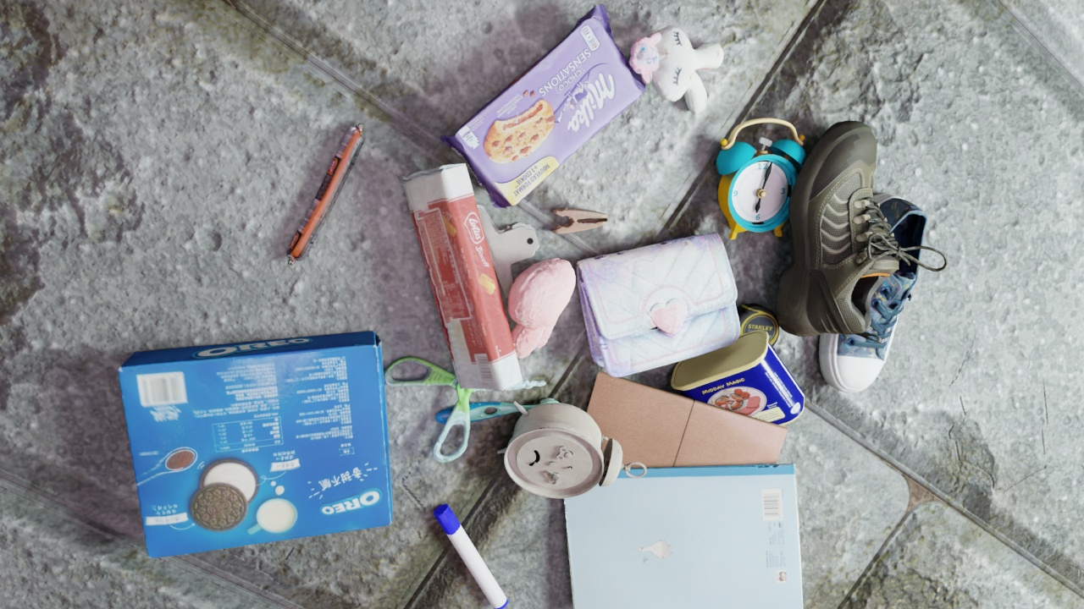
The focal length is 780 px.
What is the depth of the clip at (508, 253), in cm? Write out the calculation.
Edges: (478, 206), (506, 301)
True size ≈ 10.3 cm
Size in pixels = √((506 - 478)² + (301 - 206)²) = 99 px
Distance = focal length · true size / size in pixels = 780 · 10.3 / 99 = 81.2 cm
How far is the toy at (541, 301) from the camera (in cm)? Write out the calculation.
Edges: (569, 262), (517, 356)
True size ≈ 11.0 cm
Size in pixels = √((569 - 517)² + (356 - 262)²) = 107 px
Distance = focal length · true size / size in pixels = 780 · 11.0 / 107 = 80.2 cm
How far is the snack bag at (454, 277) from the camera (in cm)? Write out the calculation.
Edges: (435, 168), (496, 391)
True size ≈ 22.7 cm
Size in pixels = √((496 - 435)² + (391 - 168)²) = 231 px
Distance = focal length · true size / size in pixels = 780 · 22.7 / 231 = 76.6 cm
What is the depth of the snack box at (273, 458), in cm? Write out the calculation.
Edges: (131, 456), (387, 427)
True size ≈ 25.7 cm
Size in pixels = √((387 - 131)² + (456 - 427)²) = 258 px
Distance = focal length · true size / size in pixels = 780 · 25.7 / 258 = 77.7 cm
